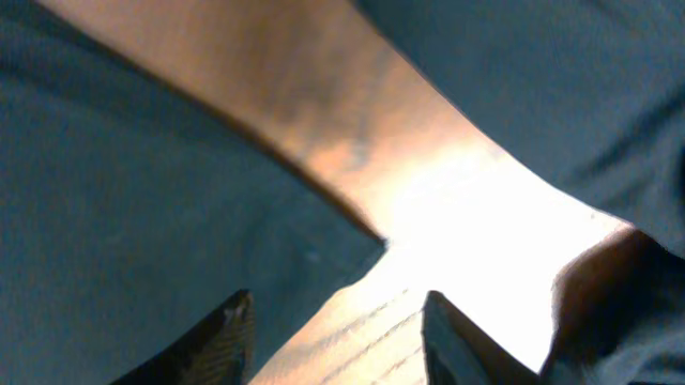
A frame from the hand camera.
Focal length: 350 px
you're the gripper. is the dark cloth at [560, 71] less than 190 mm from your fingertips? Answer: yep
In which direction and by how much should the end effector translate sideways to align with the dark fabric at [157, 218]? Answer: 95 mm left
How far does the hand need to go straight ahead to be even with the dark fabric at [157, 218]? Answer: 85 mm
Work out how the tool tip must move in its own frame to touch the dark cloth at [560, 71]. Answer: 86 mm right, 58 mm up, 71 mm forward
